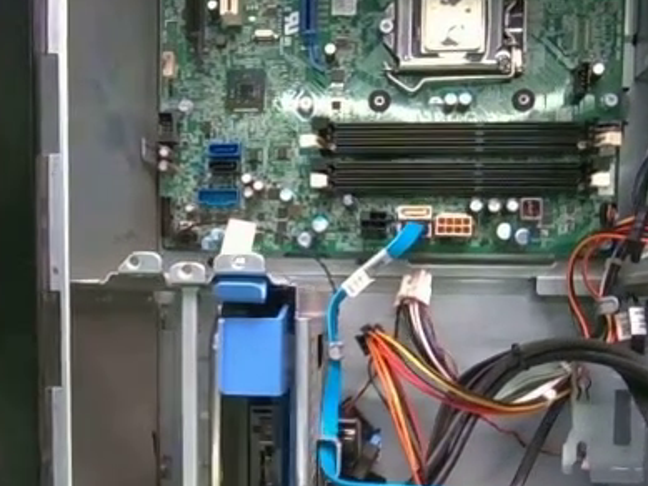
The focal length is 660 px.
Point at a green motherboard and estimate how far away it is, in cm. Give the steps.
Pixel: (363, 84)
Edges: (162, 97), (623, 97)
Size in pixels = 623 - 162 = 461 px
Physical size ~ 24.6 cm
Distance = focal length * physical size / size in pixels = 660 * 24.6 / 461 = 35.2 cm
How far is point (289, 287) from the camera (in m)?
0.23
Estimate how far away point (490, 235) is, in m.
0.35
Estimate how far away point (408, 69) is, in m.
0.35
